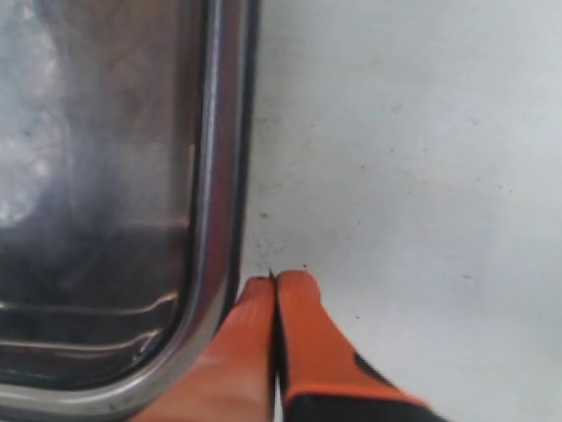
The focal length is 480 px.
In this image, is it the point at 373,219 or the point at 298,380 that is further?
the point at 373,219

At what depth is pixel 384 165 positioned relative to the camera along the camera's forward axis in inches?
6.67

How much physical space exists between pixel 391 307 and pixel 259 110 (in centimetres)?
8.6

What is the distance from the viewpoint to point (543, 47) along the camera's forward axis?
0.508ft

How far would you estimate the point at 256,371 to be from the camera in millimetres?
78

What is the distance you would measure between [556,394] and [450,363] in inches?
1.50

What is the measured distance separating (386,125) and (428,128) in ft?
0.05

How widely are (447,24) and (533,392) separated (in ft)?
0.44

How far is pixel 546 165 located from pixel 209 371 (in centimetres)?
13.7

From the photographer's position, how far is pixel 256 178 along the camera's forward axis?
6.93 inches

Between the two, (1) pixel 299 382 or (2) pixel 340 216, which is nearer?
(1) pixel 299 382

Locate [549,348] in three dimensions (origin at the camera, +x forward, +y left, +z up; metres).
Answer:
(0.177, -0.095, -0.048)

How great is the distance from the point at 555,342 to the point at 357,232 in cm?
7.9

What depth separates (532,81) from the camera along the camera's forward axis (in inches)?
6.21

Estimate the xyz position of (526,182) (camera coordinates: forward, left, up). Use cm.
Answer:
(16.5, -8.2, 1.0)

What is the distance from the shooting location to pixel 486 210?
0.17 metres

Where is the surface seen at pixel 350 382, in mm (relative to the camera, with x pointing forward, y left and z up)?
(74, -10, -25)

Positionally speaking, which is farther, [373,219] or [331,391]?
[373,219]

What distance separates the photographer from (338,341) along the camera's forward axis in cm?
8.7

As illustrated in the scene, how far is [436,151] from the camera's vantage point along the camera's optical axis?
0.17m

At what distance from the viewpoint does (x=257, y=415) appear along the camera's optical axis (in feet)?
0.21
